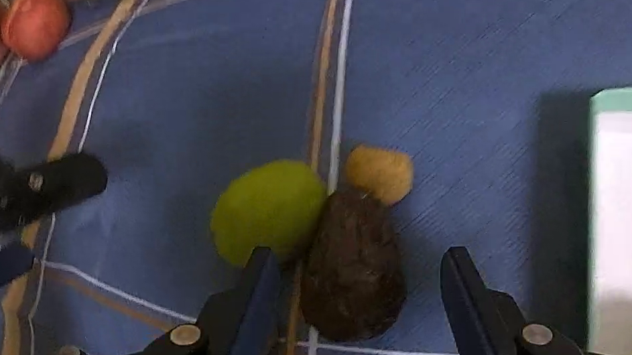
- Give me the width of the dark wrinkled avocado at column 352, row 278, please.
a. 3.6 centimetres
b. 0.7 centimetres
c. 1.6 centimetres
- a
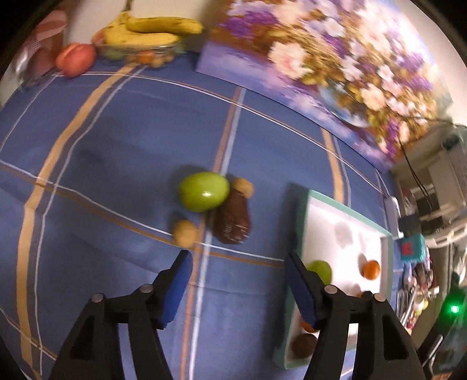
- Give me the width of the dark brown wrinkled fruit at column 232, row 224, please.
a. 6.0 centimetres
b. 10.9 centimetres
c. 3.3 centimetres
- c
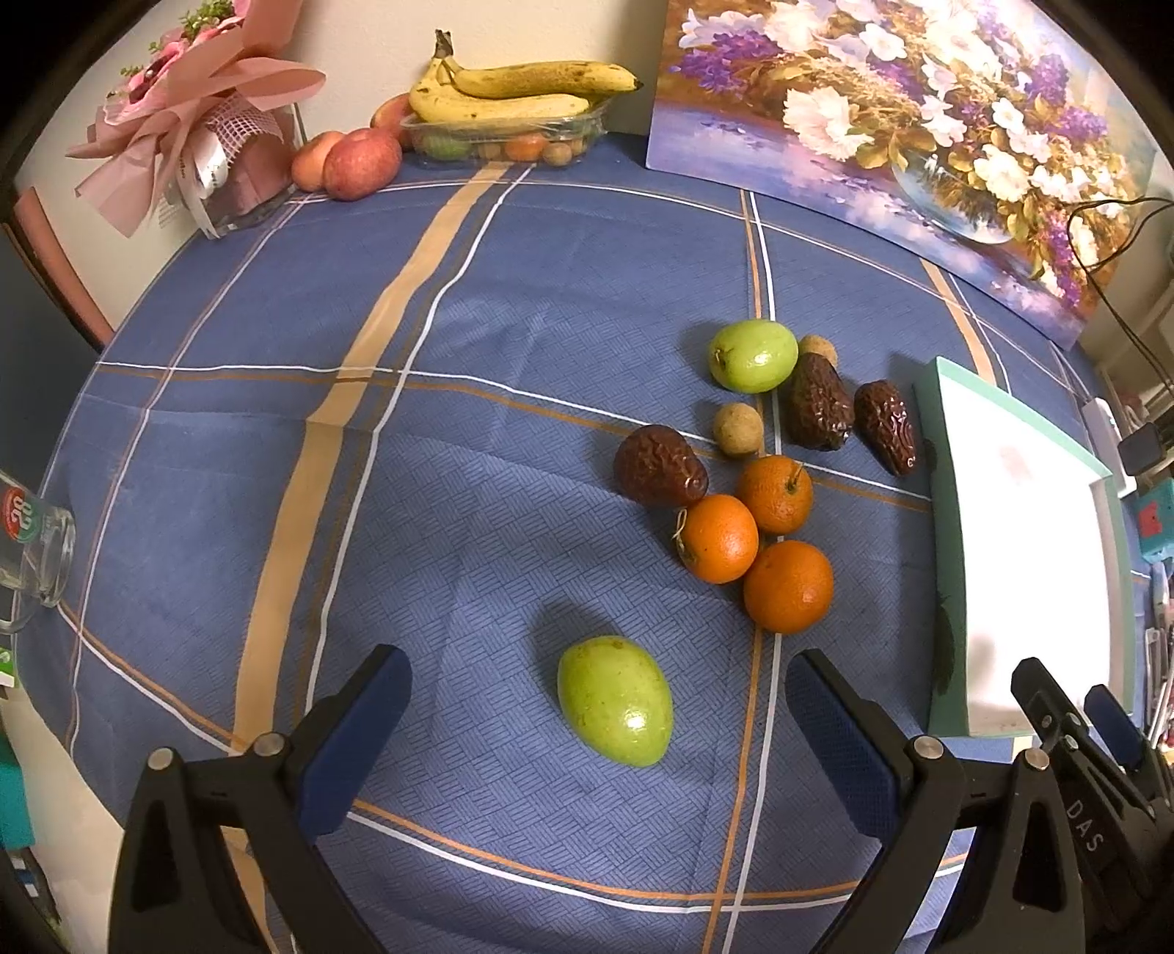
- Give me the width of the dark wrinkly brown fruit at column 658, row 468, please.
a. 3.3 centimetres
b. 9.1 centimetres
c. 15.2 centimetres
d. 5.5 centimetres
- a
